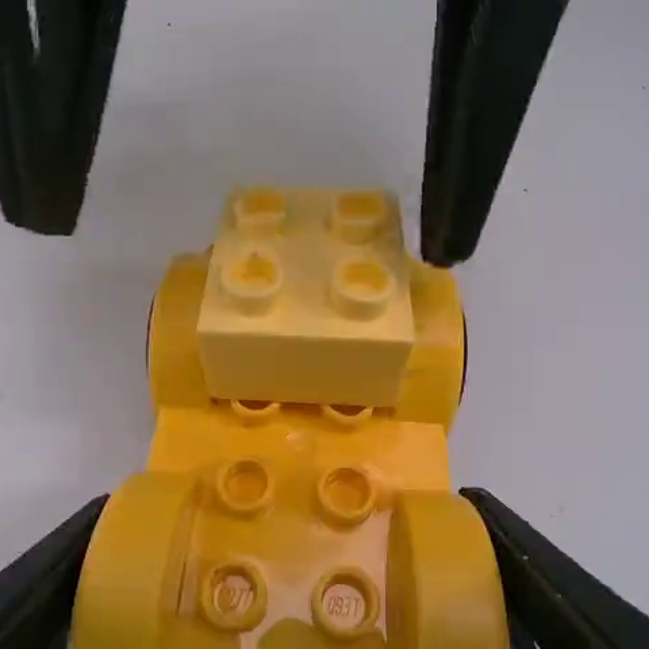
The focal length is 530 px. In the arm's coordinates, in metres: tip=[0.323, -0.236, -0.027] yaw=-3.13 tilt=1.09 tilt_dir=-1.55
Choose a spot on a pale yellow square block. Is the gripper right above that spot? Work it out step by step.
Pale yellow square block: at (306, 365)
Spot straight below the gripper: (288, 521)
Error right in the image ≈ 0.003 m
Error up in the image ≈ 0.015 m
Image right, in the arm's axes = (cos(yaw), sin(yaw)) = (cos(-3.13), sin(-3.13)) = (-1.000, -0.012)
Image up, in the arm's axes = (-sin(yaw), cos(yaw)) = (0.012, -1.000)
Move = error right × image right + error up × image up = 0.003 × (-1.000, -0.012) + 0.015 × (0.012, -1.000) = (-0.003, -0.015) m
Goal = tip + move = (0.323, -0.236) + (-0.003, -0.015) = (0.320, -0.251) m
Length of the move = √((-0.003)² + (-0.015)²) = 0.015 m
Lined up (within 0.02 m)? 0.015 < 0.02, so yes
